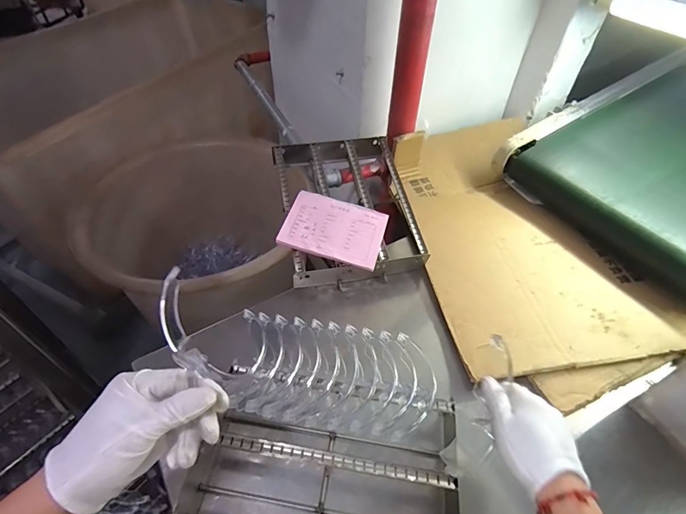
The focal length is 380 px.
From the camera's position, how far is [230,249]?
4.924 ft

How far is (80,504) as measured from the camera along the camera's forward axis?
28.0 centimetres

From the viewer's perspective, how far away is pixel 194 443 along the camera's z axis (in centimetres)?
31.8

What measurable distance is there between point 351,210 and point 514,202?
15.35 inches

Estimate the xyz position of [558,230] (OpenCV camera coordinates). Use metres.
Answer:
(0.447, -0.054, 0.779)

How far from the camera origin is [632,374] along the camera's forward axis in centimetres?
58.4

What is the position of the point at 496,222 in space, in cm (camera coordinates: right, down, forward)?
(32.5, -7.2, 79.7)

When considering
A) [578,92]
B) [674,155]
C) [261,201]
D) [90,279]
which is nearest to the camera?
[674,155]

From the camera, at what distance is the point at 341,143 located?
2.661 feet

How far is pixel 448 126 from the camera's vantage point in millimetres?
1049

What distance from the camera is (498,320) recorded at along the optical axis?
2.091ft

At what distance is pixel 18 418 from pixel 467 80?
46.84 inches

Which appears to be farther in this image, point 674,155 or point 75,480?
point 674,155

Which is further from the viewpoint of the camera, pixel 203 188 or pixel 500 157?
pixel 203 188

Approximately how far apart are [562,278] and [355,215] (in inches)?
15.81

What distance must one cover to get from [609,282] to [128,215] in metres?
1.32

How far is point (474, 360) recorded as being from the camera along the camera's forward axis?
23.01 inches

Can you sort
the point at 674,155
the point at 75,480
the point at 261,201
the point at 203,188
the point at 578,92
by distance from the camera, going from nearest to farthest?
the point at 75,480 → the point at 674,155 → the point at 578,92 → the point at 203,188 → the point at 261,201

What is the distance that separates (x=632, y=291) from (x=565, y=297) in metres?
0.13

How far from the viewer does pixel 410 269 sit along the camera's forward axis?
0.71m

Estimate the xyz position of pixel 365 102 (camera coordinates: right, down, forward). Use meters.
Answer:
(0.049, -0.336, 0.822)

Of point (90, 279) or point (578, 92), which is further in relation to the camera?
point (90, 279)

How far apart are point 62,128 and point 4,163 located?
0.546 feet
